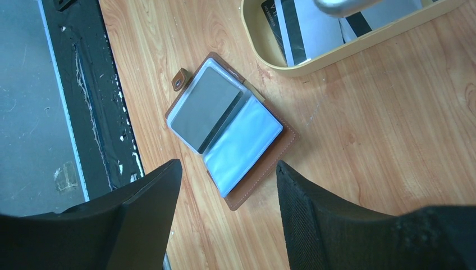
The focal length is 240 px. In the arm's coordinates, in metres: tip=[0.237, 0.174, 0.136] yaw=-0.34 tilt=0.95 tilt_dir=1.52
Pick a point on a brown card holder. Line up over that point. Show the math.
Brown card holder: pixel (265, 165)
Where the gripper would land: (262, 157)
Offset right in the image ≈ 0.002 m
Offset up in the image ≈ -0.008 m
Image right, in the arm's axes = (cos(yaw), sin(yaw)) = (cos(-0.34), sin(-0.34)) = (0.943, -0.333)
Image up, in the arm's axes = (-sin(yaw), cos(yaw)) = (0.333, 0.943)
Move = offset right * image right + offset up * image up = 0.002 * (0.943, -0.333) + (-0.008) * (0.333, 0.943) = (-0.001, -0.008) m
New position = tip + move = (0.237, 0.174) + (-0.001, -0.008) = (0.236, 0.166) m
Length of the move = sqrt((-0.001)^2 + (-0.008)^2) = 0.008 m
Lined up to begin with (within 0.02 m)? 0.008 < 0.02, so yes
